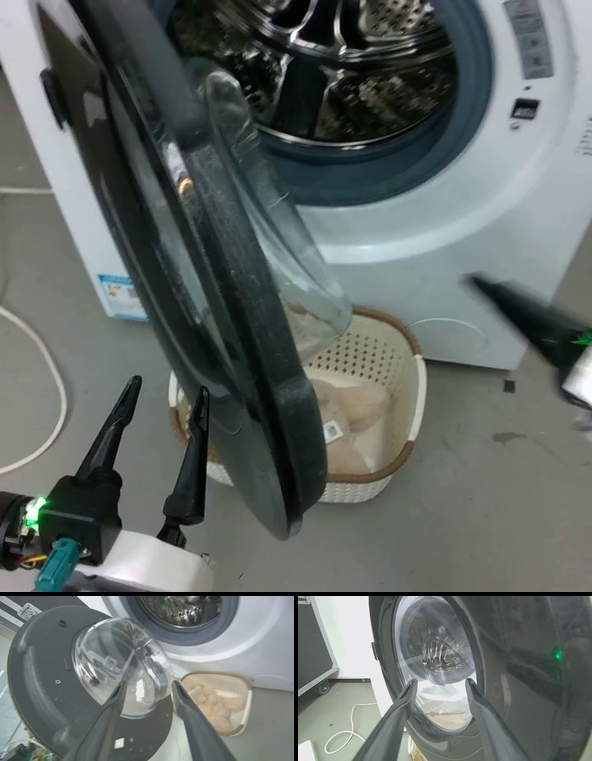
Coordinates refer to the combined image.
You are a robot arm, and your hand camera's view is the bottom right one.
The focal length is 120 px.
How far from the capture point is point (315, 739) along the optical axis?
0.607m

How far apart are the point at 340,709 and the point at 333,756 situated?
0.369m

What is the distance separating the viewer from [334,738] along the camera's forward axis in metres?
0.620

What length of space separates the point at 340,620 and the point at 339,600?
13.5cm

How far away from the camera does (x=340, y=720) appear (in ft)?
2.378

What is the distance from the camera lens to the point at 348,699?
90.6cm

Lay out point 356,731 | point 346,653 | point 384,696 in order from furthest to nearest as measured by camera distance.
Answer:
point 346,653 > point 356,731 > point 384,696

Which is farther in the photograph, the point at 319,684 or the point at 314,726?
the point at 319,684

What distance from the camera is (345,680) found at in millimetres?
1094

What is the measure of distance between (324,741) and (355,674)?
0.624 meters

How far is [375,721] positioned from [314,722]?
0.392m

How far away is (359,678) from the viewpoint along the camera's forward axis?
3.576 ft

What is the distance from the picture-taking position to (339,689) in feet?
3.319

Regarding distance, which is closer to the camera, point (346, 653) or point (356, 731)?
point (356, 731)

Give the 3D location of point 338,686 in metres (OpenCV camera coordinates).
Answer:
(-0.962, 0.077, 1.052)

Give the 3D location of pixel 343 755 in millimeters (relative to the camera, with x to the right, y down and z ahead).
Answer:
(-475, 364, 543)

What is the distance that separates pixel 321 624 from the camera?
0.831 meters
